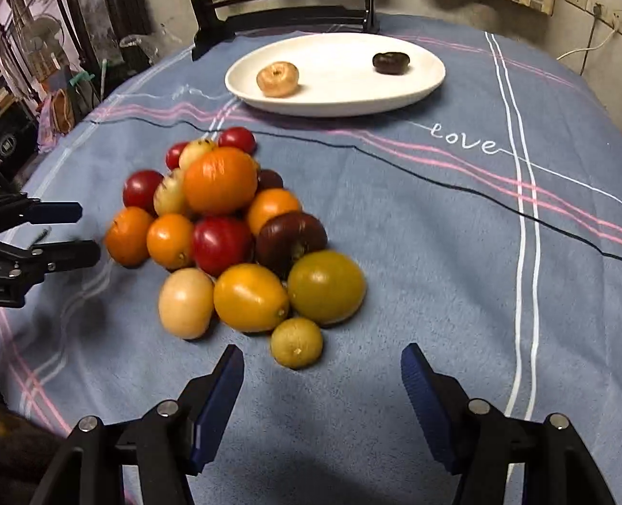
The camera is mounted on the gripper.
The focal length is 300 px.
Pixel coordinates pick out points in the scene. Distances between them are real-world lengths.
Operator: The spot at (x=411, y=64) from the spot at (x=530, y=427), distance?
Robot: 15.3 in
Operator: Find the distance between the spot at (x=302, y=434) and the camera.
Robot: 5.0 in
Operator: what depth is the spot at (x=411, y=64) at
Robot: 12.0 in
